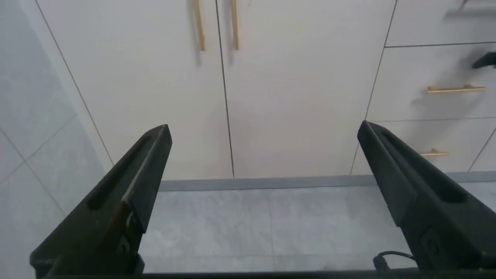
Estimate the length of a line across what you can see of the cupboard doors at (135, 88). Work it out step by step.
Actual size ≈ 38.1 cm
Opposite edges: (82, 94), (222, 79)
Apparent size = √((222 - 82)² + (94 - 79)²) = 141 px
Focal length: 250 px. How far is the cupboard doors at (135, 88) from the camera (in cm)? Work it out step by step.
Distance = focal length × actual size / apparent size = 250 × 38.1 / 141 = 67.6 cm
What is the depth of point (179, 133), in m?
0.770
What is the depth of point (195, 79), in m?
0.664
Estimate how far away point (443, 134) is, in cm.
80.4
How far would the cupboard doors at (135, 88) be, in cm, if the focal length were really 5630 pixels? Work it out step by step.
Distance = focal length × actual size / apparent size = 5630 × 38.1 / 141 = 1521.3 cm
